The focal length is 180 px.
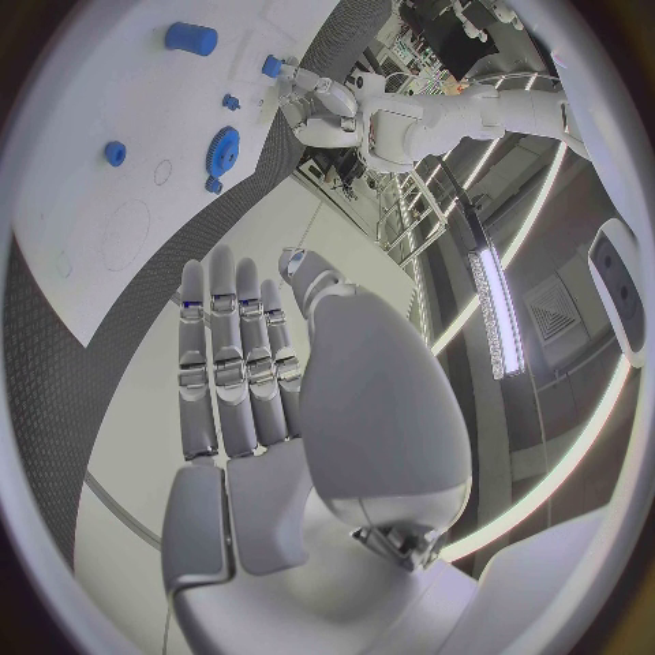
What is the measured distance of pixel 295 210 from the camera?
128.3cm

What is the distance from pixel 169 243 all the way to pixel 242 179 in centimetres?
18.8

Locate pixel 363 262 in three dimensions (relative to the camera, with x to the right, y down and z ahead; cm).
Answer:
(35.4, -42.3, 147.0)

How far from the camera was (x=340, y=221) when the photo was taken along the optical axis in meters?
1.397

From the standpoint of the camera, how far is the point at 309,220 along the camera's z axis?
1.333m

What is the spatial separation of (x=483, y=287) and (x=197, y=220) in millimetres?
831

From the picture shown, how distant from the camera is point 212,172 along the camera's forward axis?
186mm

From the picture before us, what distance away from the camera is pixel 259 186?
426 millimetres

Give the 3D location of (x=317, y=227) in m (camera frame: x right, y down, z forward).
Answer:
(-0.028, -0.611, 1.340)

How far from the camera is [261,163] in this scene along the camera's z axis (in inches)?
13.39

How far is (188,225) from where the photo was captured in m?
0.225

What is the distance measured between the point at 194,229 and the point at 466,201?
866 mm

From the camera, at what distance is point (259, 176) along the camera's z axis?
386mm

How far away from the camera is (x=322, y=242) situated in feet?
4.457

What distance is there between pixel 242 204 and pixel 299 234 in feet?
3.124

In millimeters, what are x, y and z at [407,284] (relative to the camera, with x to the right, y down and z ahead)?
(822, -319, 1625)
